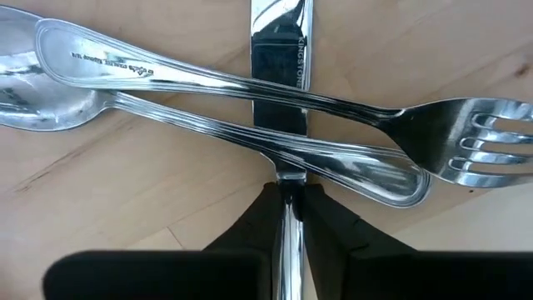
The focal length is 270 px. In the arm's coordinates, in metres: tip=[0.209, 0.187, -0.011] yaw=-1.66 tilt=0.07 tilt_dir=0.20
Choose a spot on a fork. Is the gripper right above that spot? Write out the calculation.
Fork: pixel (466, 137)
Going straight down, the gripper lands at: (293, 200)
Error right in the image ≈ 0.048 m
Error up in the image ≈ 0.030 m
Image right, in the arm's axes = (cos(yaw), sin(yaw)) = (cos(-1.66), sin(-1.66)) = (-0.089, -0.996)
Image up, in the arm's axes = (-sin(yaw), cos(yaw)) = (0.996, -0.089)
Move = error right · image right + error up · image up = 0.048 · (-0.089, -0.996) + 0.030 · (0.996, -0.089) = (0.026, -0.050) m
Goal = tip + move = (0.209, 0.187) + (0.026, -0.050) = (0.235, 0.137) m
Length of the move = √(0.026² + (-0.050)²) = 0.056 m
Lined up (within 0.02 m)? 0.056 ≥ 0.02, so no
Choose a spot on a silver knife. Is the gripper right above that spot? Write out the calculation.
Silver knife: pixel (279, 50)
Going straight down, the gripper lands at: (293, 200)
Error right in the image ≈ -0.006 m
Error up in the image ≈ 0.056 m
Image right, in the arm's axes = (cos(yaw), sin(yaw)) = (cos(-1.66), sin(-1.66)) = (-0.089, -0.996)
Image up, in the arm's axes = (-sin(yaw), cos(yaw)) = (0.996, -0.089)
Move = error right · image right + error up · image up = -0.006 · (-0.089, -0.996) + 0.056 · (0.996, -0.089) = (0.056, 0.001) m
Goal = tip + move = (0.209, 0.187) + (0.056, 0.001) = (0.265, 0.188) m
Length of the move = √(0.056² + 0.001²) = 0.056 m
Lined up (within 0.02 m)? 0.056 ≥ 0.02, so no
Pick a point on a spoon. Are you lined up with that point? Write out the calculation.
Spoon: pixel (50, 108)
Going straight down, the gripper lands at: (293, 200)
Error right in the image ≈ -0.078 m
Error up in the image ≈ 0.039 m
Image right, in the arm's axes = (cos(yaw), sin(yaw)) = (cos(-1.66), sin(-1.66)) = (-0.089, -0.996)
Image up, in the arm's axes = (-sin(yaw), cos(yaw)) = (0.996, -0.089)
Move = error right · image right + error up · image up = -0.078 · (-0.089, -0.996) + 0.039 · (0.996, -0.089) = (0.046, 0.074) m
Goal = tip + move = (0.209, 0.187) + (0.046, 0.074) = (0.255, 0.261) m
Length of the move = √(0.046² + 0.074²) = 0.087 m
Lined up (within 0.02 m)? 0.087 ≥ 0.02, so no
